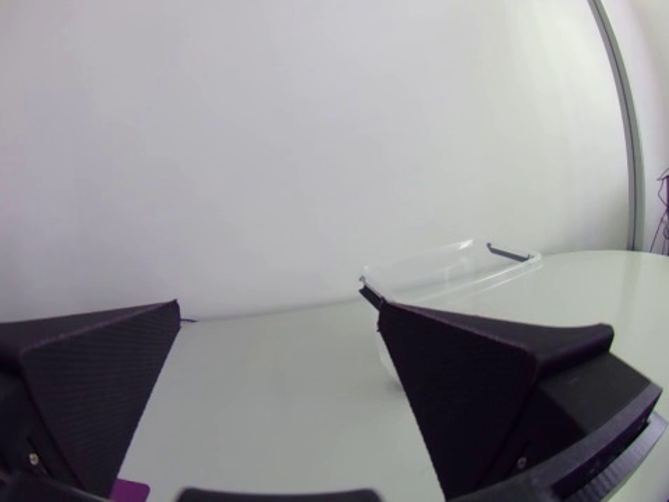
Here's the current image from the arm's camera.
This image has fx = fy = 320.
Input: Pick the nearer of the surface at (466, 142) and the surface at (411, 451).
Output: The surface at (411, 451)
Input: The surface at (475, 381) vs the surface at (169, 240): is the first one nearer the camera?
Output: Yep
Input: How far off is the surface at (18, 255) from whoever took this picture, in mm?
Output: About 706 millimeters
